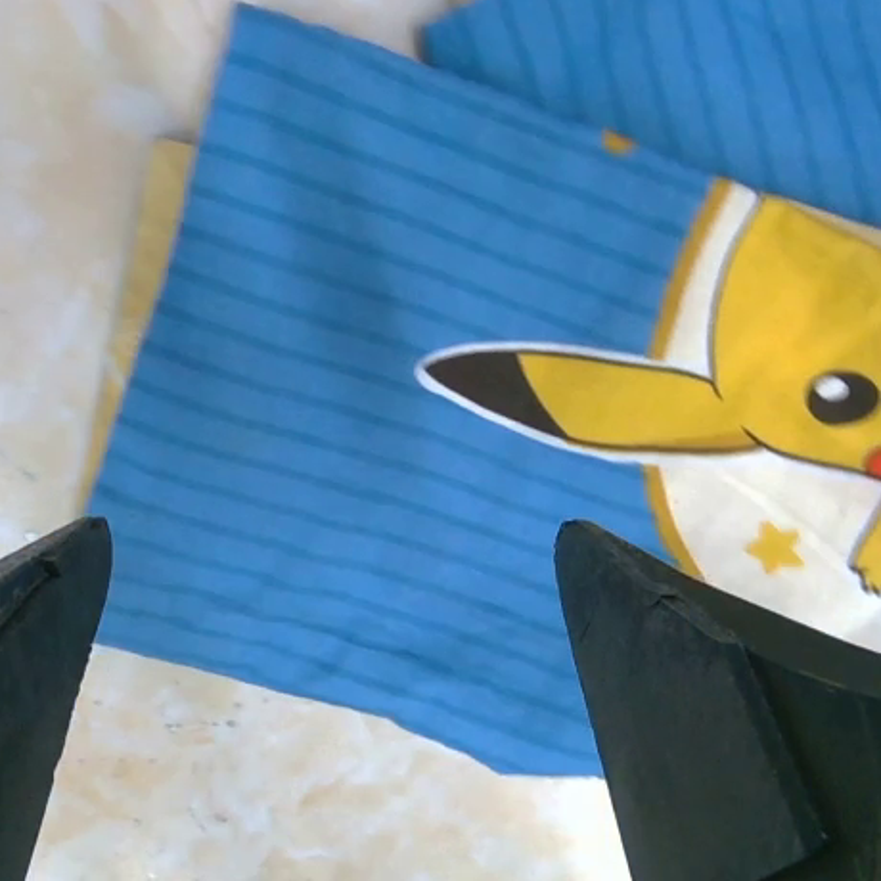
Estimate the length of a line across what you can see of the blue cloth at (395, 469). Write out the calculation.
True size ≈ 18.8 cm
Endpoints: (328, 699), (505, 98)
Size in the image = √((505 − 328)² + (699 − 98)²) = 627 px
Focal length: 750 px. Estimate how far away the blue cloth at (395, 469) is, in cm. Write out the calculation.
Depth = focal length × true size ÷ size in the image = 750 × 18.8 ÷ 627 = 22.5 cm
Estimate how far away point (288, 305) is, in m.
0.213
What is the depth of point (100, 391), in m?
0.229
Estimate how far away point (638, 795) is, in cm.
11.0
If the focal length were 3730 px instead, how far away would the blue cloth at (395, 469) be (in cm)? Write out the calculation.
Depth = focal length × true size ÷ size in the image = 3730 × 18.8 ÷ 627 = 111.8 cm
